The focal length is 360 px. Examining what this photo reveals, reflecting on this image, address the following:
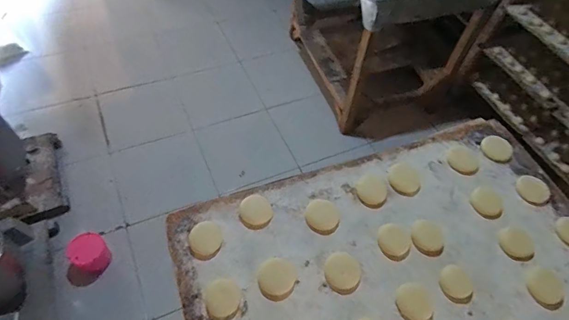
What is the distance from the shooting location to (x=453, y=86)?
1.899 meters

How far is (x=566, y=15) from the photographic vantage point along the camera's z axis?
5.213 feet

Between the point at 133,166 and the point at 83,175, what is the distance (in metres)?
0.203

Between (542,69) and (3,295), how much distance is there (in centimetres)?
235.2

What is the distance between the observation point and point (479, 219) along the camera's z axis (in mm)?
549

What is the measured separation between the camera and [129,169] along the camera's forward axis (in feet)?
5.372

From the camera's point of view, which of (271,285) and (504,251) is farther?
(504,251)

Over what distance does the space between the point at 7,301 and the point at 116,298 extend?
13.21 inches

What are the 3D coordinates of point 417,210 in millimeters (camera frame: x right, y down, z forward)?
(202, 77, 549)

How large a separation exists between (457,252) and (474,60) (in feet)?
5.296

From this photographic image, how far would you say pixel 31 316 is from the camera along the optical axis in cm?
119.9

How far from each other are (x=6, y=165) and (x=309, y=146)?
4.470 feet

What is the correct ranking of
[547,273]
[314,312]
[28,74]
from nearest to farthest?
[314,312] → [547,273] → [28,74]

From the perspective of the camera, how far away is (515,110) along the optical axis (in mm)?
1745

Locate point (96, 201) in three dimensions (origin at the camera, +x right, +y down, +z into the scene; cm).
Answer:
(-81.0, 17.9, 155.5)

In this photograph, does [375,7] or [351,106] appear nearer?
[375,7]

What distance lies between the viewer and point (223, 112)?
1.872m

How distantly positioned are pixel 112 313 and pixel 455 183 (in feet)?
4.130

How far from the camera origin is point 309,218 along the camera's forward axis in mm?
528

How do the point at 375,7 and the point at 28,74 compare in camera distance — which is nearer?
the point at 375,7

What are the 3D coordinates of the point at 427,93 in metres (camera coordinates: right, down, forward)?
(0.775, -0.360, 1.956)

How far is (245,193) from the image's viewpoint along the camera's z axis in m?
0.547

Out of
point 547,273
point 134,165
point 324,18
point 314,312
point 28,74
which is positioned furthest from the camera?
point 324,18
